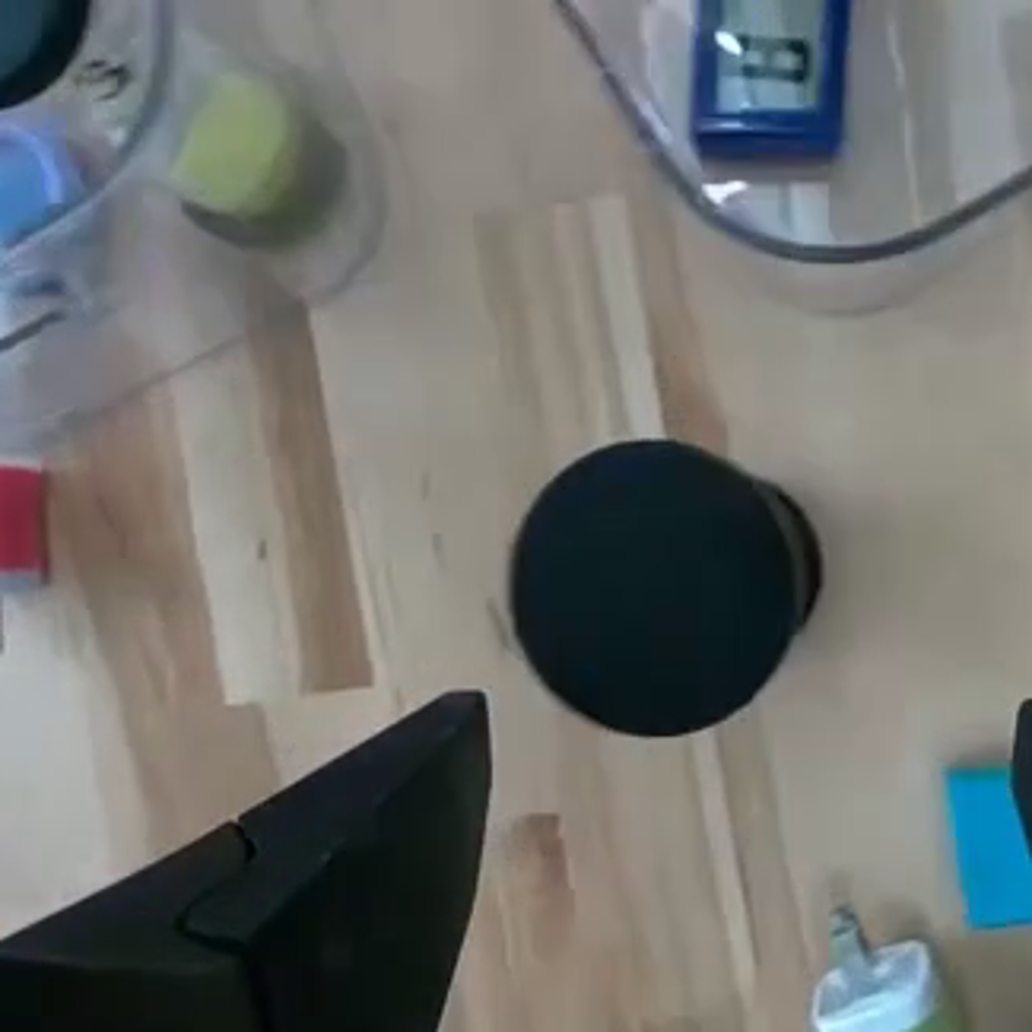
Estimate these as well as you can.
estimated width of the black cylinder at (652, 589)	4 centimeters
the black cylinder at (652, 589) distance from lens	16 centimeters
